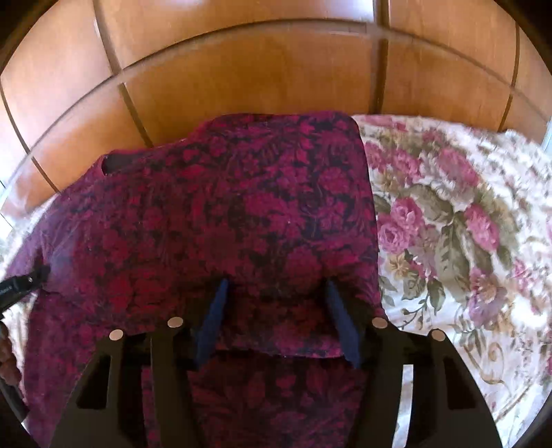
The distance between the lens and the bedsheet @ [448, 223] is 147 mm.
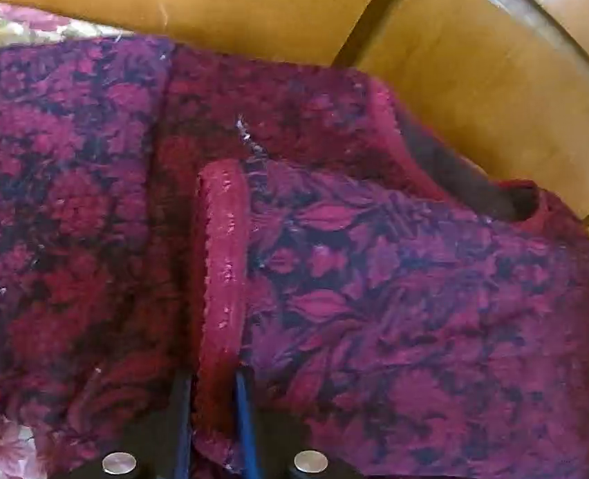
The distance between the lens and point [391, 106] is 231 mm.
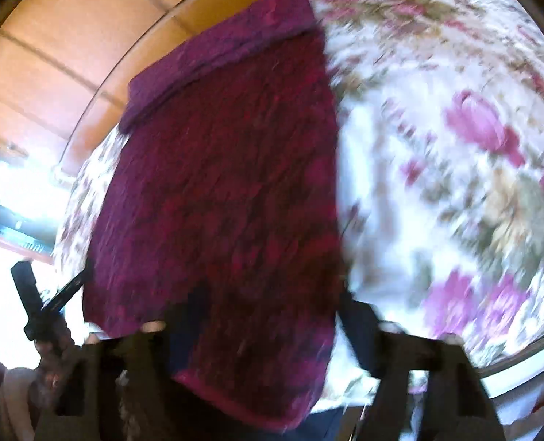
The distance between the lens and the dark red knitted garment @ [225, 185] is 180 mm.
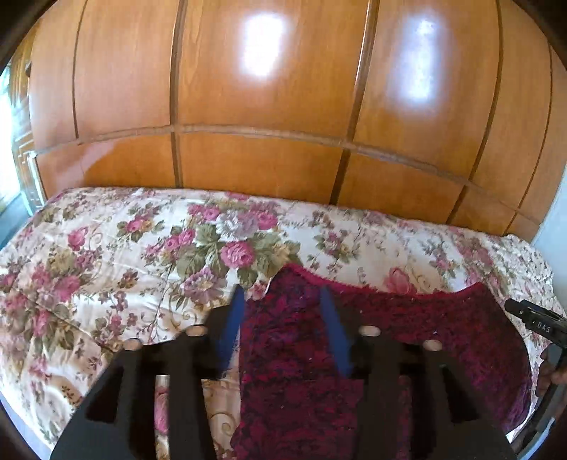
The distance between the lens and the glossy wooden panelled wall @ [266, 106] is 392 mm.
